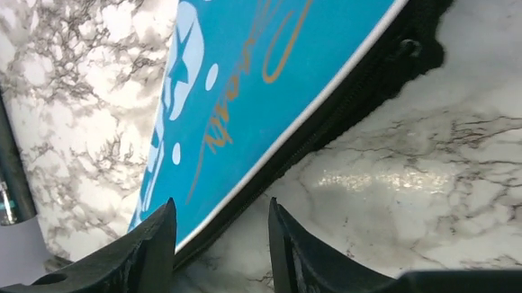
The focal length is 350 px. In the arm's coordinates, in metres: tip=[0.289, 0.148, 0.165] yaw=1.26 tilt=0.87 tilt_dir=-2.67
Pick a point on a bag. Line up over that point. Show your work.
Bag: pixel (297, 39)
Going straight down, the gripper lands at: (359, 143)
Gap right in the image ≈ 0.012 m (measured parallel to the ground, though from here the point appears left of the landing spot)
Gap up in the image ≈ 0.069 m
Image right, in the arm's axes = (cos(yaw), sin(yaw)) = (cos(1.26), sin(1.26)) = (0.306, 0.952)
Image up, in the arm's axes = (-sin(yaw), cos(yaw)) = (-0.952, 0.306)
Move = gap right * image right + gap up * image up = 0.012 * (0.306, 0.952) + 0.069 * (-0.952, 0.306) = (-0.062, 0.033) m
New position = tip + move = (0.289, 0.148) + (-0.062, 0.033) = (0.227, 0.181) m
Distance to move = sqrt((-0.062)^2 + 0.033^2) = 0.070 m
Already lined up (within 0.02 m)? 0.070 >= 0.02, so no
